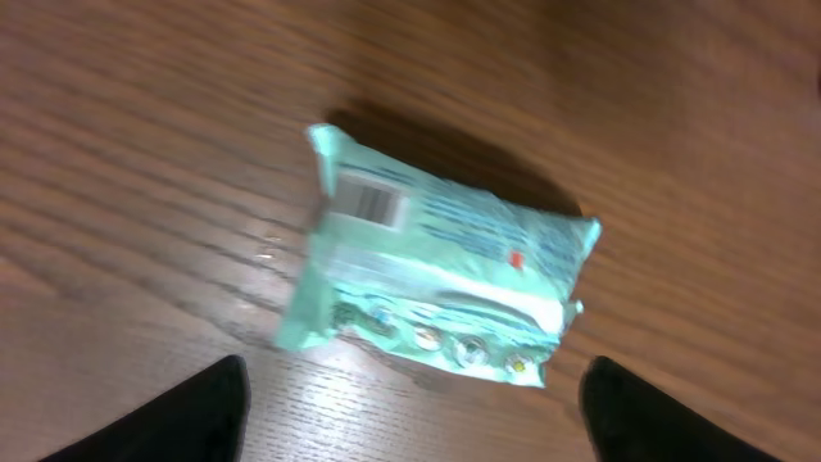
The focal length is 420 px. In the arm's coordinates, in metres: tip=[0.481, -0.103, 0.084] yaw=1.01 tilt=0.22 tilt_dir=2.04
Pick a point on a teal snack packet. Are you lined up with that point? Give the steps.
Teal snack packet: at (443, 267)
Going straight down, the gripper lands at: (391, 287)
Offset right in the image ≈ 0.017 m
Offset up in the image ≈ 0.008 m
Image right, in the arm's axes = (cos(yaw), sin(yaw)) = (cos(1.01), sin(1.01)) = (0.532, 0.847)
Image up, in the arm's axes = (-sin(yaw), cos(yaw)) = (-0.847, 0.532)
Move = offset right * image right + offset up * image up = 0.017 * (0.532, 0.847) + 0.008 * (-0.847, 0.532) = (0.002, 0.019) m
New position = tip + move = (0.481, -0.103) + (0.002, 0.019) = (0.483, -0.084) m
Length of the move = sqrt(0.002^2 + 0.019^2) = 0.019 m
Lined up (within 0.02 m)? 0.019 < 0.02, so yes
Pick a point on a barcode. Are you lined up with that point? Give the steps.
Barcode: at (366, 199)
Going straight down, the gripper lands at: (391, 287)
Offset right in the image ≈ -0.008 m
Offset up in the image ≈ 0.030 m
Image right, in the arm's axes = (cos(yaw), sin(yaw)) = (cos(1.01), sin(1.01)) = (0.532, 0.847)
Image up, in the arm's axes = (-sin(yaw), cos(yaw)) = (-0.847, 0.532)
Move = offset right * image right + offset up * image up = -0.008 * (0.532, 0.847) + 0.030 * (-0.847, 0.532) = (-0.030, 0.009) m
New position = tip + move = (0.481, -0.103) + (-0.030, 0.009) = (0.451, -0.094) m
Length of the move = sqrt((-0.030)^2 + 0.009^2) = 0.031 m
Lined up (within 0.02 m)? 0.031 >= 0.02, so no
